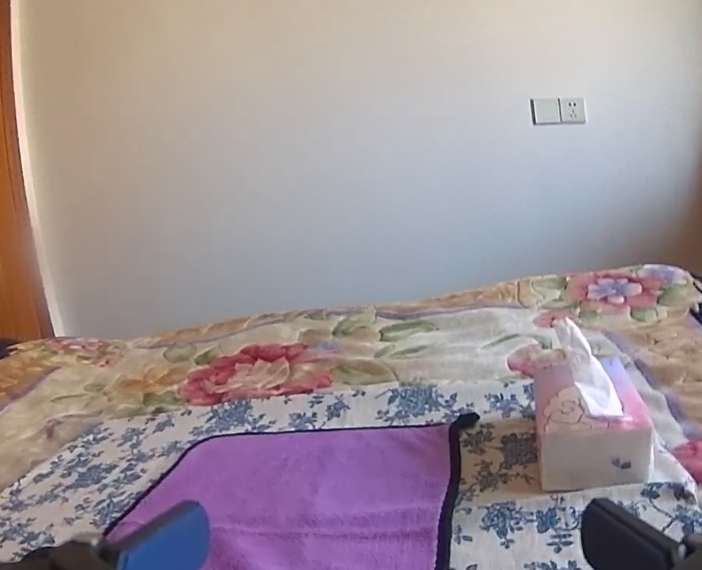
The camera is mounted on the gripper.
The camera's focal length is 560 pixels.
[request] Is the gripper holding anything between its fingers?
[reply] No, it isn't holding anything.
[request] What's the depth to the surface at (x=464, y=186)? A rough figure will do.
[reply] 1.7 metres.
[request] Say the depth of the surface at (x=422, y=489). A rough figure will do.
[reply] 0.4 metres.
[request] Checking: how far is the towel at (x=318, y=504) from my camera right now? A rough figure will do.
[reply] 0.4 metres.
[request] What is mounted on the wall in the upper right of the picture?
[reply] It is a white electrical panel with a socket on its right half.
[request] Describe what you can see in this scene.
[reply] A purple cloth with dark edging lies on a white fabric with blue flowers, next to a box of tissues. Behind them is a larger floral cover with pink flowers and green leaves, and beyond that a plain pale wall with a socket panel. The tips of a gripper show at the bottom of the picture.
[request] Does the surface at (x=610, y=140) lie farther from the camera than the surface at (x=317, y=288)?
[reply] No.
